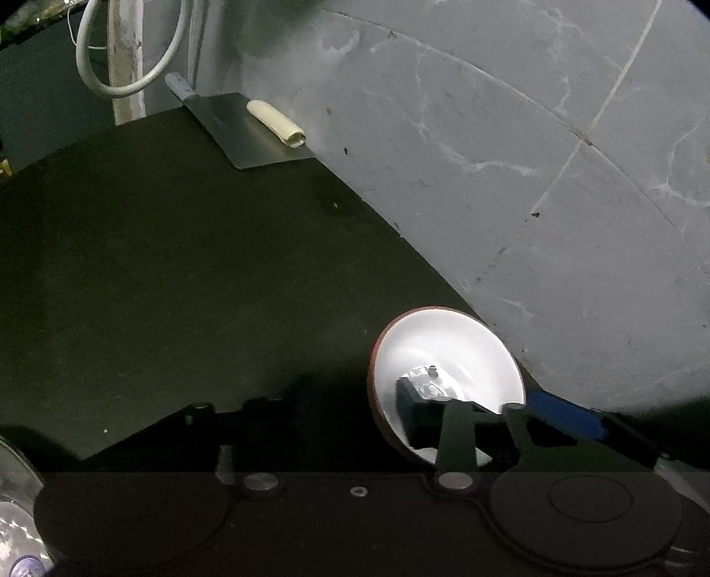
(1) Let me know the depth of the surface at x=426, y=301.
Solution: Close to 221 mm.
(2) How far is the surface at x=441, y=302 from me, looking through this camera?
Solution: 223 mm, roughly.
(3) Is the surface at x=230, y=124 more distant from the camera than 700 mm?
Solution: No.
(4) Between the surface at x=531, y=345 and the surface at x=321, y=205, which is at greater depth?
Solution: The surface at x=321, y=205 is further away.
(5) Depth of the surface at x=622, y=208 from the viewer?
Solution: The camera is 124 mm from the surface at x=622, y=208.
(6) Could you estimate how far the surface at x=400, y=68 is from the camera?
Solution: Its depth is about 181 mm.
